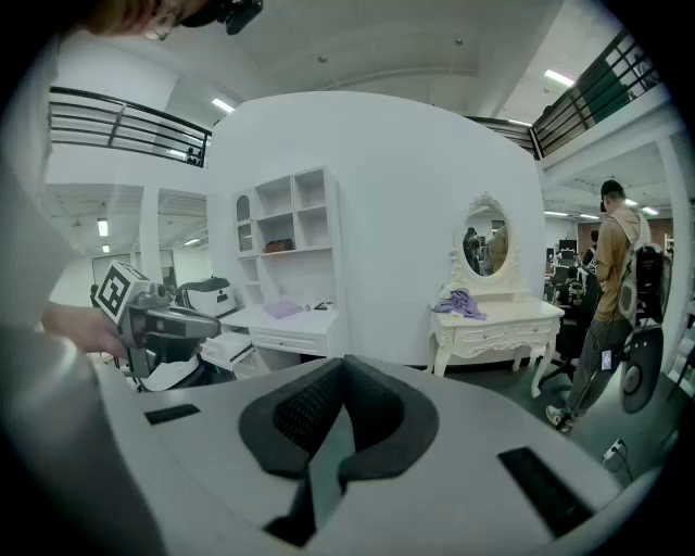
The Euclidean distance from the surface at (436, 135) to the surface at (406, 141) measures 0.27 meters.
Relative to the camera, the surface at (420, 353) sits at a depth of 1.39 meters.
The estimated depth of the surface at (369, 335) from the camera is 1.51 meters.
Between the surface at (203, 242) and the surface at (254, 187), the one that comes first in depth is the surface at (254, 187).
